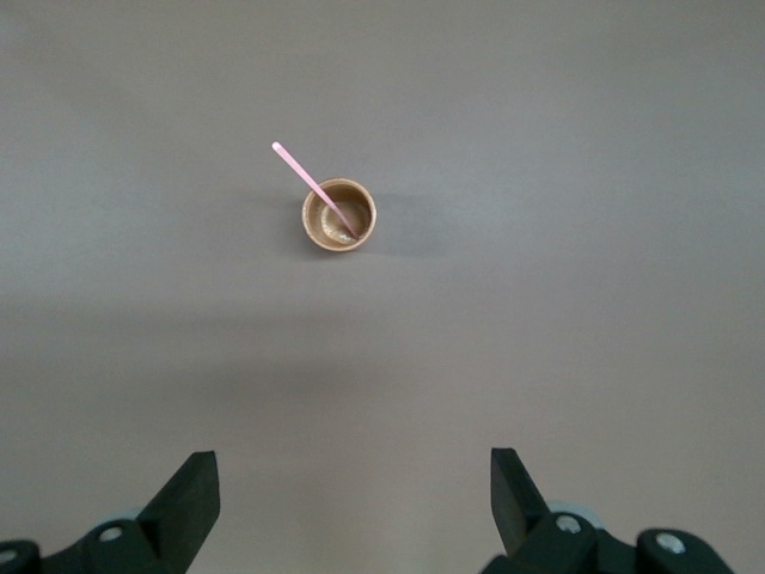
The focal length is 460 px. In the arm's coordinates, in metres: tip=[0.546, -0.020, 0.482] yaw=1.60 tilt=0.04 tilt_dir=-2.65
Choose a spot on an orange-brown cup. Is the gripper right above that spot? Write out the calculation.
Orange-brown cup: at (323, 224)
Where the gripper would land: (381, 304)
Error right in the image ≈ -0.067 m
Error up in the image ≈ 0.108 m
Image right, in the arm's axes = (cos(yaw), sin(yaw)) = (cos(1.60), sin(1.60)) = (-0.029, 1.000)
Image up, in the arm's axes = (-sin(yaw), cos(yaw)) = (-1.000, -0.029)
Move = error right * image right + error up * image up = -0.067 * (-0.029, 1.000) + 0.108 * (-1.000, -0.029) = (-0.106, -0.070) m
New position = tip + move = (0.546, -0.020) + (-0.106, -0.070) = (0.440, -0.090) m
Length of the move = sqrt((-0.106)^2 + (-0.070)^2) = 0.127 m
Lined up (within 0.02 m)? 0.127 >= 0.02, so no
